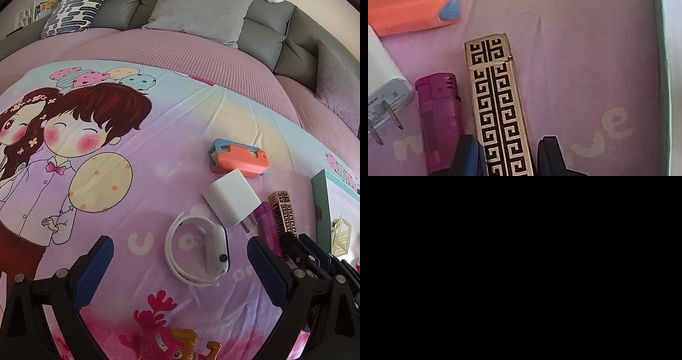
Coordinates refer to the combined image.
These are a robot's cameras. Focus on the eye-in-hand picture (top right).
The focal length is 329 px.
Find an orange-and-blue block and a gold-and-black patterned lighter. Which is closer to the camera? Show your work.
Orange-and-blue block: at (402, 2), depth ≈ 16.5 cm
Gold-and-black patterned lighter: at (501, 130), depth ≈ 12.7 cm
Depths: 12.7 < 16.5
Answer: gold-and-black patterned lighter
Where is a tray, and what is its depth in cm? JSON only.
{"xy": [664, 24], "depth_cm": 12.0}
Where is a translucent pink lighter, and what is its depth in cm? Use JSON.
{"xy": [439, 115], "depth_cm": 13.8}
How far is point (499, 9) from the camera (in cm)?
17.6
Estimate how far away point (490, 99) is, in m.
0.135
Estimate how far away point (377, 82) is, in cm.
13.8
